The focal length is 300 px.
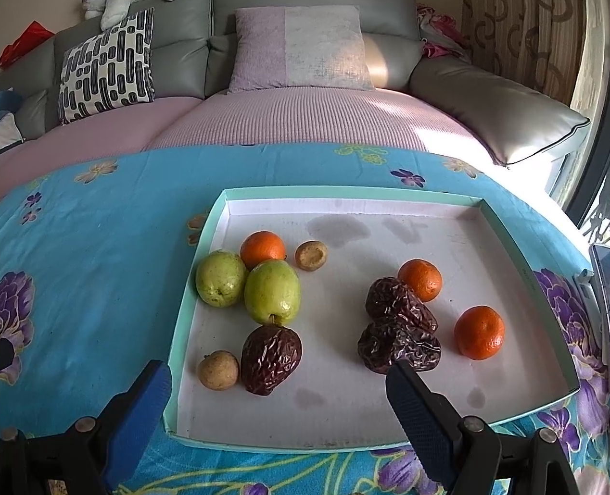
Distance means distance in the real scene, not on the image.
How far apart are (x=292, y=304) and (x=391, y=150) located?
0.349 meters

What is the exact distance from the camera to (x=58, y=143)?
1.891 feet

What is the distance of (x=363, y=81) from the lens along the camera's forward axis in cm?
73.2

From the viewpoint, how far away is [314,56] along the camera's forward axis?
0.698m

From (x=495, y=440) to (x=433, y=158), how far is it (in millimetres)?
454

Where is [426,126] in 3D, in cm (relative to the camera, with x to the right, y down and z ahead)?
(25.7, -25.9, 54.7)

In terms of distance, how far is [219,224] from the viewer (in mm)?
269

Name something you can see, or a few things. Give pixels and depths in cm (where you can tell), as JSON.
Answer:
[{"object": "wrinkled dried date", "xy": [271, 359], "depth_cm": 15.8}, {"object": "orange tangerine", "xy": [421, 278], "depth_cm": 20.4}, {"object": "mint-rimmed tray", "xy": [533, 284]}, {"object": "patterned cushion", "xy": [107, 65], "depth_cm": 67.0}, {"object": "small tan longan", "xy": [219, 370], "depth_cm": 15.4}]

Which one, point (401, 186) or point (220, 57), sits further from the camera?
point (220, 57)

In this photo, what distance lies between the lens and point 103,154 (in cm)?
50.7

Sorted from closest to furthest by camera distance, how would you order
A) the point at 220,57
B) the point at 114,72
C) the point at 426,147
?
1. the point at 426,147
2. the point at 114,72
3. the point at 220,57

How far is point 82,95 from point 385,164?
0.965 meters

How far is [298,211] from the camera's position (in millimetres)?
301

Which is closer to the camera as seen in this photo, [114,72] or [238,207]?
[238,207]

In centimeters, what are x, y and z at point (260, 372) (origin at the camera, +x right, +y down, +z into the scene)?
(-2.5, 7.1, 15.5)

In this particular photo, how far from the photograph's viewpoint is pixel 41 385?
0.144m

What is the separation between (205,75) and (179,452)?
1.099 m

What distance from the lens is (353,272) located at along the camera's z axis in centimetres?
24.3
